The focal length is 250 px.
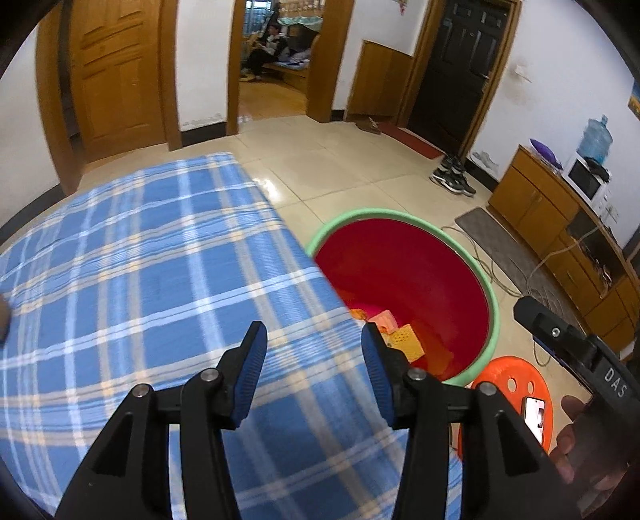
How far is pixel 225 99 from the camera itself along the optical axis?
1356mm

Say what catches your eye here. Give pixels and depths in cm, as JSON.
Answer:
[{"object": "red bin", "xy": [423, 256], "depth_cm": 34.5}, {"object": "blue plaid cloth", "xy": [131, 281], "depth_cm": 18.3}]

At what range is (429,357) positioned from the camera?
364 mm

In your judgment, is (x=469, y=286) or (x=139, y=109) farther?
(x=139, y=109)

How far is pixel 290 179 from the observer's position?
1.31m

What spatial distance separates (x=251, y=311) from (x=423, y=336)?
0.34 metres

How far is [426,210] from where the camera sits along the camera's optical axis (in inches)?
52.26

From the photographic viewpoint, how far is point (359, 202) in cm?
126.0

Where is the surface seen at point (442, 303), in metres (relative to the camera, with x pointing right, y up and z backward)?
(0.197, -0.061, -0.349)

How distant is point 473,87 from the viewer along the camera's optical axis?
1517 mm

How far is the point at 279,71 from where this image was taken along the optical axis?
9.903ft

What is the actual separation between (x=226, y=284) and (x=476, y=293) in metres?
0.30

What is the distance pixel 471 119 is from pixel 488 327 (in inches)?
96.64

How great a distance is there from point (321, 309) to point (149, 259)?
173mm

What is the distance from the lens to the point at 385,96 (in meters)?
2.05

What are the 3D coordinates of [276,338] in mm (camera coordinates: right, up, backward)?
(-31, -56, -179)

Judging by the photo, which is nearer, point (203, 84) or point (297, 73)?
point (203, 84)

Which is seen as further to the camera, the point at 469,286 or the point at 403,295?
the point at 403,295
